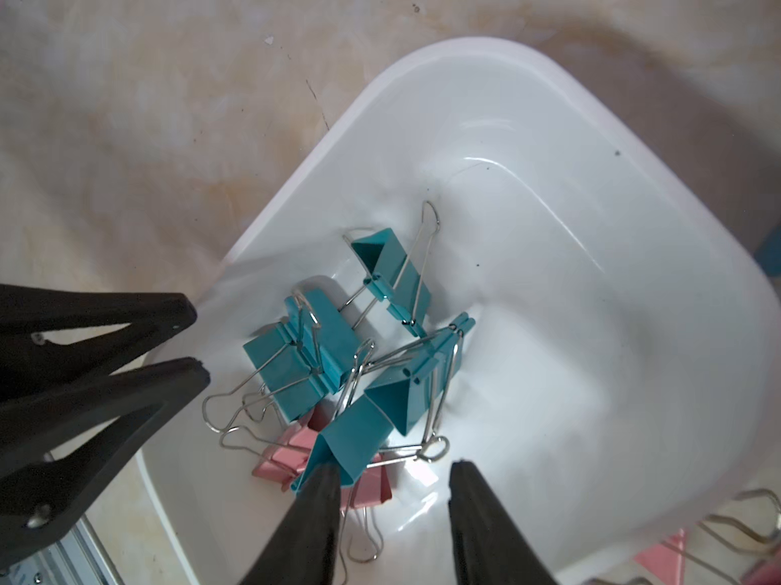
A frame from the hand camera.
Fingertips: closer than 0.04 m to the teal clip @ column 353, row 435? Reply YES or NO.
NO
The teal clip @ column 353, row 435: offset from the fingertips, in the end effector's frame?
left: 0.018 m, down: 0.034 m, forward: 0.050 m
